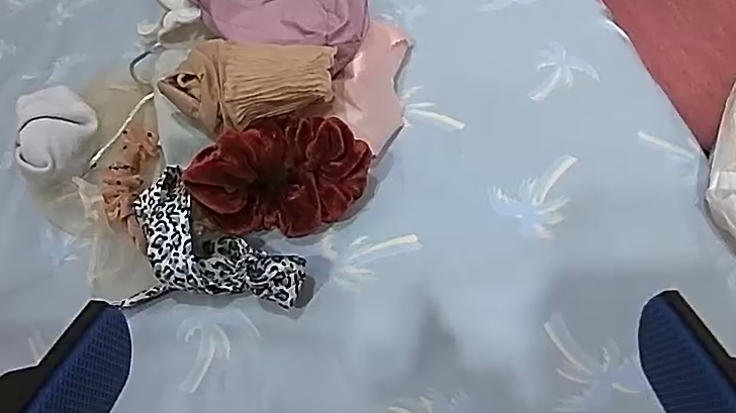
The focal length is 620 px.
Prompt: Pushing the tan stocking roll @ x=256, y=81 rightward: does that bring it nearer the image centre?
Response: yes

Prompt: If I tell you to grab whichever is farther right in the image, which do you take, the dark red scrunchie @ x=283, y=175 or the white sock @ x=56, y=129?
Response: the dark red scrunchie

